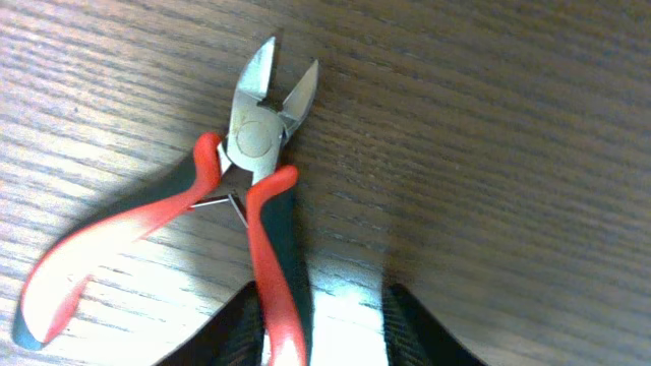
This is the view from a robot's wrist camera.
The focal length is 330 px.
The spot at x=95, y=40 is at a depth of 8.1 centimeters.
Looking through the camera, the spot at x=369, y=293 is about 9.7 centimeters away.
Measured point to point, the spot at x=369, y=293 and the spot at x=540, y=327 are 5.3 centimeters apart.
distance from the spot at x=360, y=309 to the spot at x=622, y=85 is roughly 9.0 centimeters
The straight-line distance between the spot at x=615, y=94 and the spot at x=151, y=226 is 12.4 centimeters.
